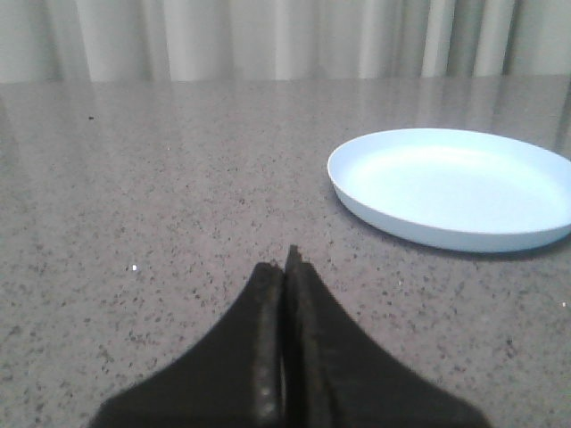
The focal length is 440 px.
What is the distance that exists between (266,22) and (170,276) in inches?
21.55

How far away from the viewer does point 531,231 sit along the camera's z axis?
249 mm

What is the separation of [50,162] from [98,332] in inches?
10.12

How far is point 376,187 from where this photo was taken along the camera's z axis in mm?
350

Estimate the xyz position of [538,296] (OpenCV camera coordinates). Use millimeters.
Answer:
(130, 53, 228)

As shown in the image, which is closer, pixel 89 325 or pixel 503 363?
pixel 503 363

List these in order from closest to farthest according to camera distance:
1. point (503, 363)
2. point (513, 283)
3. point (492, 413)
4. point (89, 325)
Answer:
point (492, 413) < point (503, 363) < point (89, 325) < point (513, 283)

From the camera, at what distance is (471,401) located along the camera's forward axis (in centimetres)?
17.3

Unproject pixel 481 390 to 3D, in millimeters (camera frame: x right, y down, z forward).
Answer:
(79, 79, 178)

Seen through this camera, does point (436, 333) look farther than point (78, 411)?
Yes

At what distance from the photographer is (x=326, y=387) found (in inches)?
2.62

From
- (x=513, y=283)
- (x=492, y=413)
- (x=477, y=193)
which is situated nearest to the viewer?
(x=492, y=413)

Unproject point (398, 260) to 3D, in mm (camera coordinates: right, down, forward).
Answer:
(66, 39, 260)

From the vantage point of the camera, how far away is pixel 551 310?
0.716 feet

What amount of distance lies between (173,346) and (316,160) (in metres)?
0.243

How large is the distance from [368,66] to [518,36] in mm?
250

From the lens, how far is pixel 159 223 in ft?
0.998

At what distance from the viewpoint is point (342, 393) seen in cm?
6.3

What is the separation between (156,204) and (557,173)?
0.306 m

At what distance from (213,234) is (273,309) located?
20.3 centimetres

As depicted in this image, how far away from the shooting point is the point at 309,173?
14.93 inches

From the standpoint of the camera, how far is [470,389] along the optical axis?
0.585 ft

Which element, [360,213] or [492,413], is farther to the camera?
[360,213]
